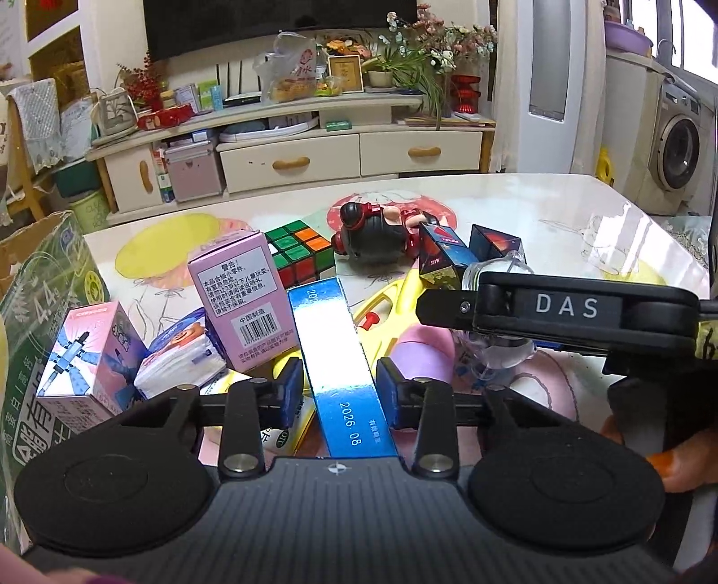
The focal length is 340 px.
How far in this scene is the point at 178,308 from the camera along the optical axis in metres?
0.260

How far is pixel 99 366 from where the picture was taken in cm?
14.5

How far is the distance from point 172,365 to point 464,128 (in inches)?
53.12

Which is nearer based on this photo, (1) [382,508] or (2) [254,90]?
(1) [382,508]

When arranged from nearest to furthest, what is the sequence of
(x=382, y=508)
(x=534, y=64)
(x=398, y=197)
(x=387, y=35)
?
(x=382, y=508) → (x=398, y=197) → (x=534, y=64) → (x=387, y=35)

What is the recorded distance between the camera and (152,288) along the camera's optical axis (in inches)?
11.21

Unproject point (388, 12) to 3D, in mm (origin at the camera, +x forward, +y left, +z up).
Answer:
(1050, -192, 1152)

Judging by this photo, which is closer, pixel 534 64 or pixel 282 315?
pixel 282 315

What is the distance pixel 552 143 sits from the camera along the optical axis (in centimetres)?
109.1

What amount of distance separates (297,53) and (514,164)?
948 millimetres

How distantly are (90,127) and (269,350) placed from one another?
1.594 meters

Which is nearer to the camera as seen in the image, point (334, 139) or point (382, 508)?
point (382, 508)

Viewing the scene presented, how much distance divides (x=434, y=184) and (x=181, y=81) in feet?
4.423

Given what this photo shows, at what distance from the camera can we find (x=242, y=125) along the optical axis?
1.158 metres

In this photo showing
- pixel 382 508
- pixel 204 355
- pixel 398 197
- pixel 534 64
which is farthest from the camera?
pixel 534 64

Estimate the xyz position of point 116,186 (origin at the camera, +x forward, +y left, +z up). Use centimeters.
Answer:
(113.0, 93.8, 42.5)

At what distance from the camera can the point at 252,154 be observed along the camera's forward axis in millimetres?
1149

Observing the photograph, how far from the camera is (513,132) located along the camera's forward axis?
3.674ft

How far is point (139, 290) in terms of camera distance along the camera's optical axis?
0.283 meters

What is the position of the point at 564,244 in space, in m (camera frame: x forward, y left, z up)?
(0.299, -0.235, 0.047)

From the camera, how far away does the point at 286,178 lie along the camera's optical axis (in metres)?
1.231

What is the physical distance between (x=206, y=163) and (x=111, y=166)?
441 mm

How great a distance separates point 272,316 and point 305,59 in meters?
1.180
